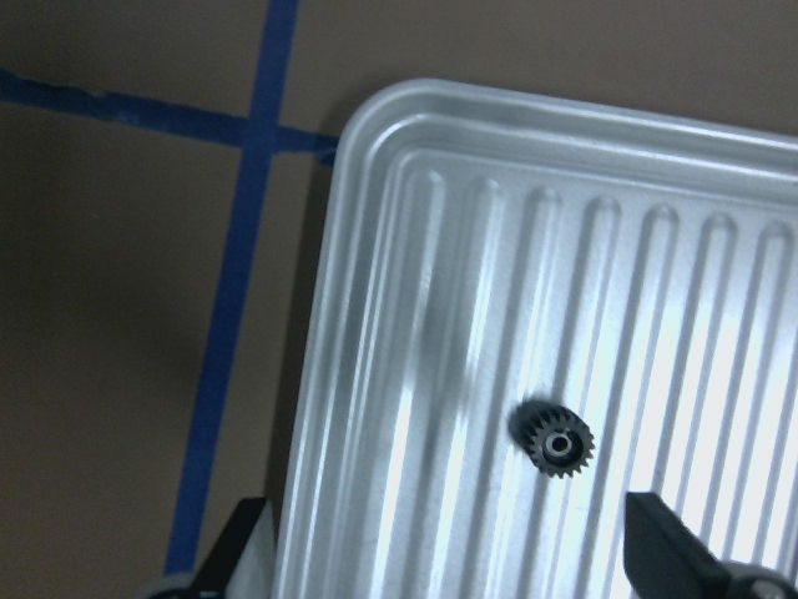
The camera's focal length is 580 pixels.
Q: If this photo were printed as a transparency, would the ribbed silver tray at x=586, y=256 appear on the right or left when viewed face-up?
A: right
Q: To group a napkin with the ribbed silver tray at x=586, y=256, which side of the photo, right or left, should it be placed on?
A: right
